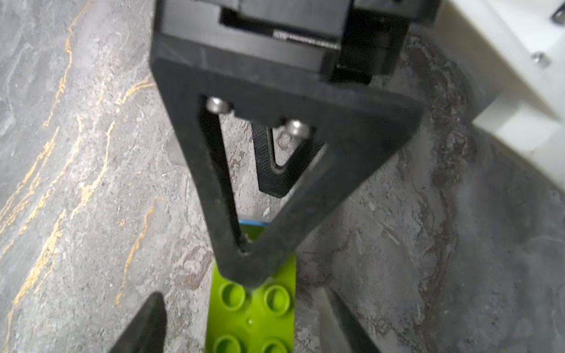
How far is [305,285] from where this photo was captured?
0.237 m

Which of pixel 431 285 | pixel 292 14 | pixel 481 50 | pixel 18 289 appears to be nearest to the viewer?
pixel 292 14

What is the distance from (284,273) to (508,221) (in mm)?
223

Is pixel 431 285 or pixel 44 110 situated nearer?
pixel 44 110

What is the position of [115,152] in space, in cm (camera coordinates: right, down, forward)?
(-11.9, -1.6, 21.5)

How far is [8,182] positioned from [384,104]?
0.247m

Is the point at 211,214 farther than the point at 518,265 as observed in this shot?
No

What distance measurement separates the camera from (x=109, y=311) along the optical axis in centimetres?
21.0

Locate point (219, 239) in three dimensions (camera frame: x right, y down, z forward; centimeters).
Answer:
(-2.2, 1.9, 11.1)

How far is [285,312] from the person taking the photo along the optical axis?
0.123 metres

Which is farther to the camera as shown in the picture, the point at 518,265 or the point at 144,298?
the point at 518,265

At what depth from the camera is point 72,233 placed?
0.207 meters

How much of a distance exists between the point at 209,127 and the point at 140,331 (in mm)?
51

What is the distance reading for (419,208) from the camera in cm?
25.8

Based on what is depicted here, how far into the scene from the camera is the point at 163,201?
22.0cm

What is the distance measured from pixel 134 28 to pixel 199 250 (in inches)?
6.39

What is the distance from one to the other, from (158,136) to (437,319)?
0.233 m

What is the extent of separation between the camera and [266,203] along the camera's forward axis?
0.769 ft

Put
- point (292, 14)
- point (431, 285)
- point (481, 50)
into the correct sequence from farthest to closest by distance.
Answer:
point (431, 285) → point (481, 50) → point (292, 14)

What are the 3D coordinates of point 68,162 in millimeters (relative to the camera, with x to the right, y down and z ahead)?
(-151, -9, 209)

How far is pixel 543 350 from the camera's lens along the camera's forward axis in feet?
0.887

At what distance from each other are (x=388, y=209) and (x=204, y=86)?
0.205m

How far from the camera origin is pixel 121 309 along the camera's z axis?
21.2 cm
